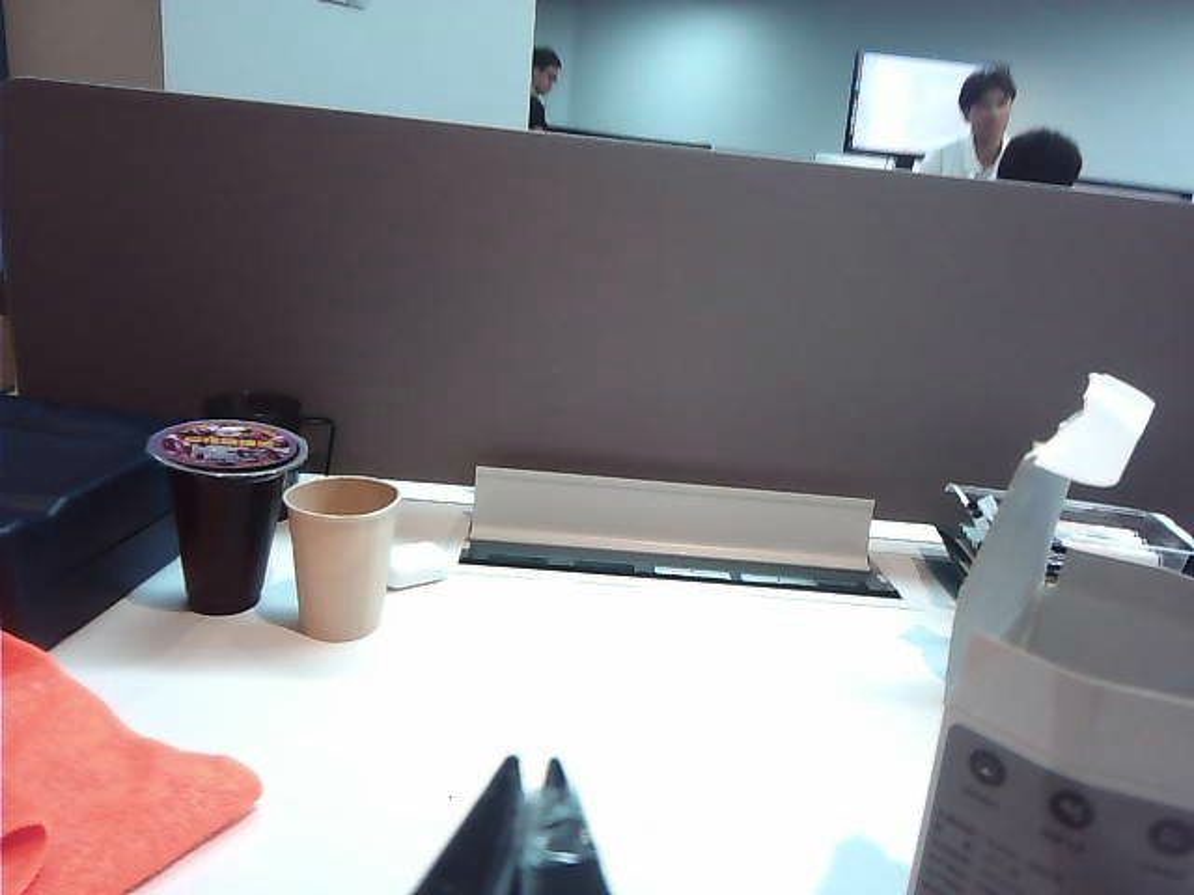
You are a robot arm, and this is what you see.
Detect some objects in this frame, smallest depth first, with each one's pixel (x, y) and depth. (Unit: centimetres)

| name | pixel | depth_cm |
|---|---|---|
| orange cloth | [90, 804] | 39.2 |
| brown paper cup | [342, 526] | 52.8 |
| black sealed cup | [228, 476] | 52.8 |
| dark blue box | [86, 517] | 53.2 |
| clear plastic tray | [1137, 536] | 70.3 |
| black mug | [284, 411] | 75.2 |
| white computer monitor | [903, 107] | 384.9 |

